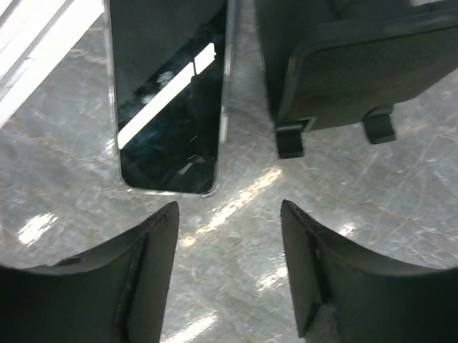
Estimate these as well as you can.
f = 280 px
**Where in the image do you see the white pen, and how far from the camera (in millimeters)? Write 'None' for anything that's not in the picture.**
None

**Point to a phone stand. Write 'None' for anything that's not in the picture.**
(365,64)

